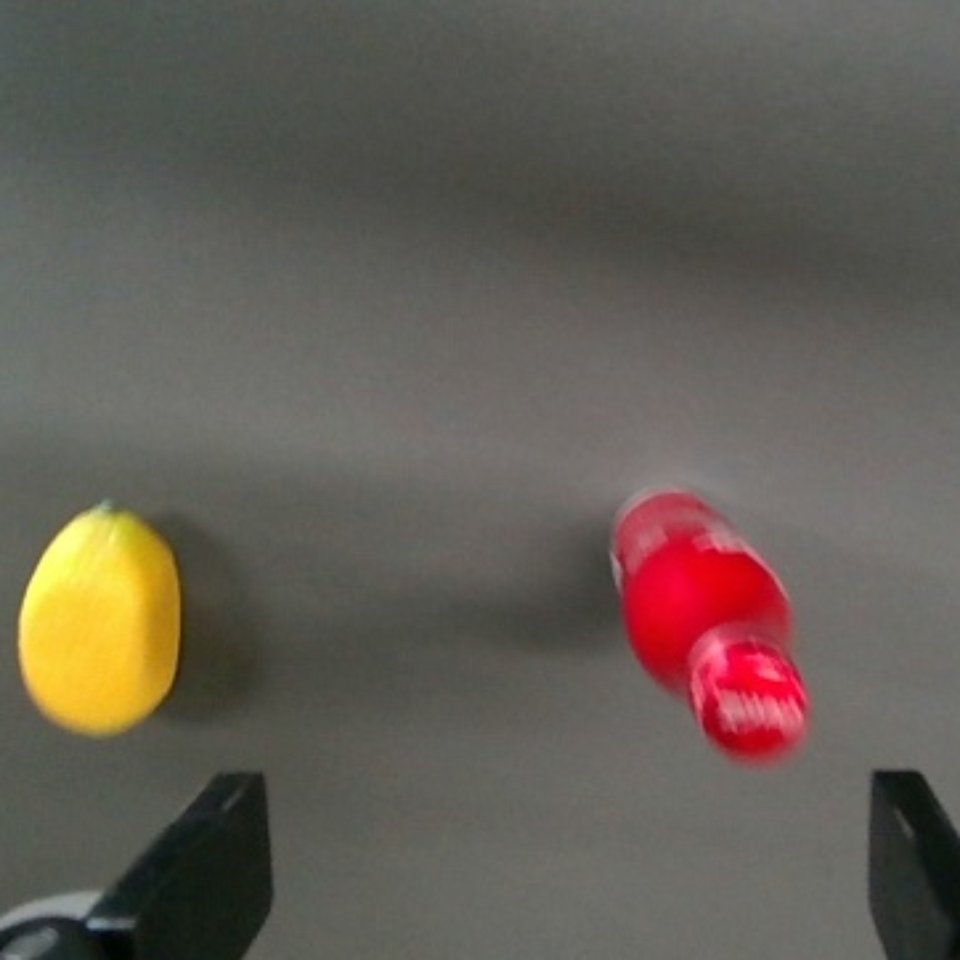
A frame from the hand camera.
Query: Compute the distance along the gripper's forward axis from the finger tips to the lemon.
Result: About 0.204 m.
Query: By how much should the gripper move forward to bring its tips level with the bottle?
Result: About 0.132 m.
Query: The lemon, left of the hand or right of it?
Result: Left.
